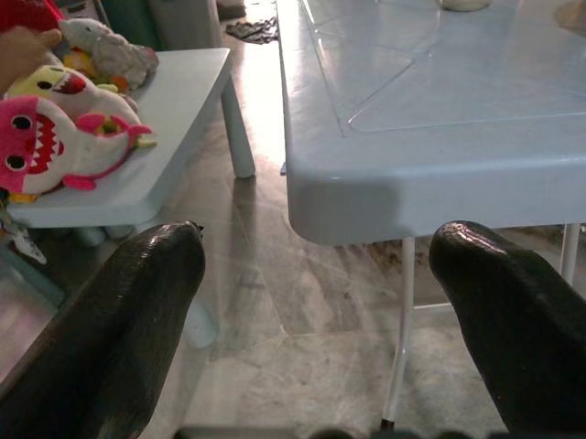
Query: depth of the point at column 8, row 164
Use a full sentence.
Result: The camera sees the point at column 8, row 164 at a depth of 54.9 centimetres.
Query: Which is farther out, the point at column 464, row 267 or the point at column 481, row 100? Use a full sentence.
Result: As for the point at column 464, row 267 and the point at column 481, row 100, the farther away is the point at column 481, row 100.
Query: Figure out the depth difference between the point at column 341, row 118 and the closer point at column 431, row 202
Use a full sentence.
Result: The depth gap between the point at column 431, row 202 and the farther point at column 341, row 118 is 3.2 centimetres.
